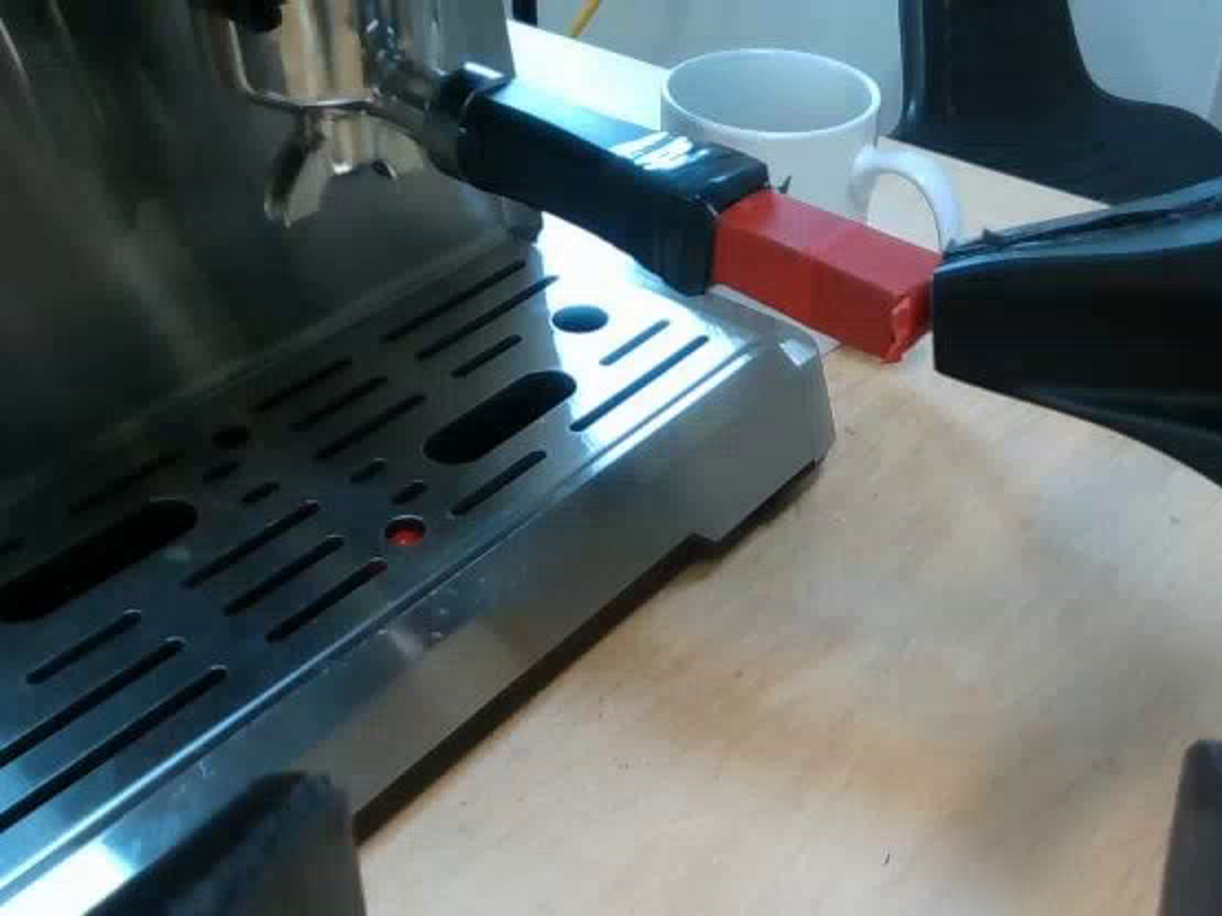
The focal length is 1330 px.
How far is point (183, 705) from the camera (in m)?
0.307
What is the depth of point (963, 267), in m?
0.250
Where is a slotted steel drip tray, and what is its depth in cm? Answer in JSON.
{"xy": [236, 589], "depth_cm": 33.3}
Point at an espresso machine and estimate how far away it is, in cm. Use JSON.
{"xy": [348, 434], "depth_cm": 38.4}
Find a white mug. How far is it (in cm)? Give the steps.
Position in the image: (800, 111)
Endpoints: (679, 66), (951, 190)
Size in pixels = √((951 - 679)² + (190 - 66)²) = 299 px
Physical size ≈ 11.5 cm
Depth = focal length · physical size / size in pixels = 1330 · 11.5 / 299 = 51.2 cm
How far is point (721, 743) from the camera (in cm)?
37.5
